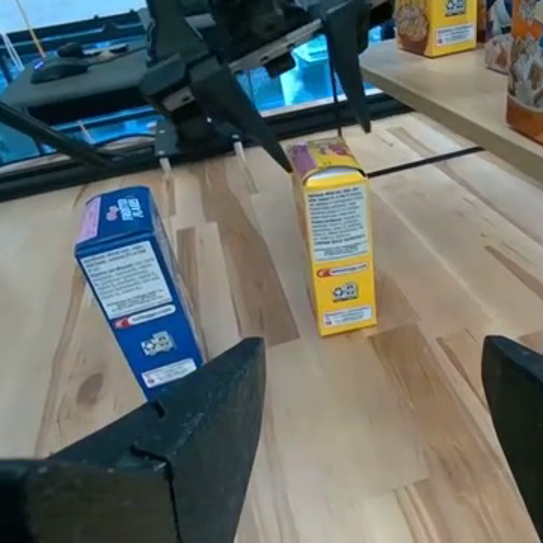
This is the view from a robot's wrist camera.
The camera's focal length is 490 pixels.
<question>State the lateral offset of the orange cereal box near (x=436, y=23) with respect to the gripper tips. [centimeters]</question>
<answer>7.3 to the right</answer>
<question>I need the approach-axis distance from the fingertips to the orange cereal box near (x=436, y=23). [centimeters] Leave out the unit.</question>
<answer>35.0</answer>
<question>up or down in the picture so the gripper points at the orange cereal box near (x=436, y=23)</question>
<answer>up</answer>
